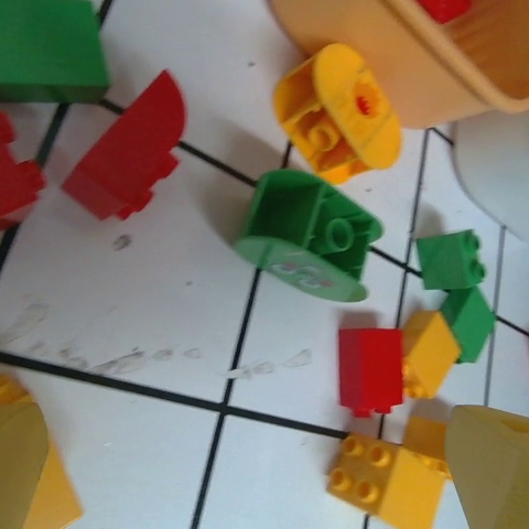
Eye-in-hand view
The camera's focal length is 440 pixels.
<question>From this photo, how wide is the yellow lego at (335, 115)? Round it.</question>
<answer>Looks like 0.05 m.</answer>
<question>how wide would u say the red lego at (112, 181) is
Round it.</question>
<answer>My estimate is 0.02 m.</answer>
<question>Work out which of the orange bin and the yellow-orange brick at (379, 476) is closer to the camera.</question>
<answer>The yellow-orange brick is in front.</answer>
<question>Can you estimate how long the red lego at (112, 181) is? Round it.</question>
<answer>around 0.05 m</answer>
